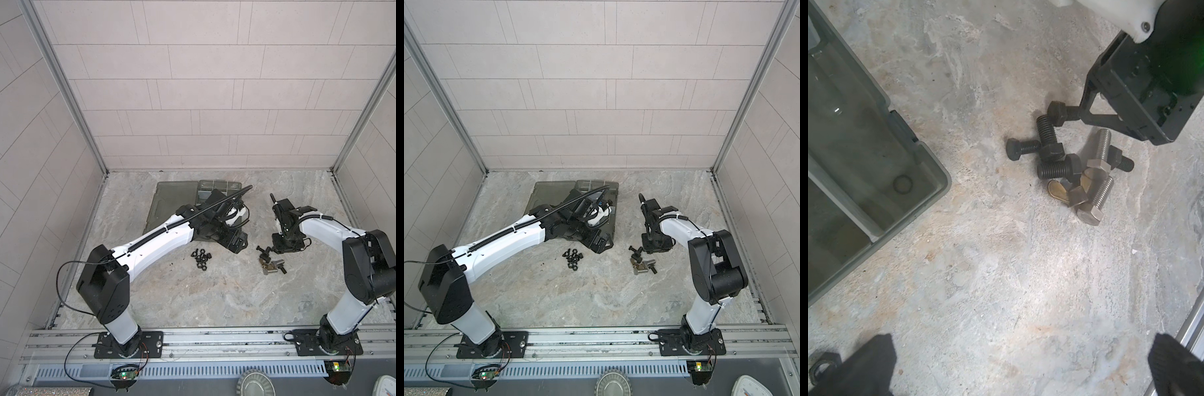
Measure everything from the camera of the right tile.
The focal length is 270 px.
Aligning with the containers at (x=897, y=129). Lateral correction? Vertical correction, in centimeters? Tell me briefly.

Shift it 8.7 centimetres to the left and 3.6 centimetres up.

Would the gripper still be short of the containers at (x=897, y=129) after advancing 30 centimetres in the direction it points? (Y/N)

N

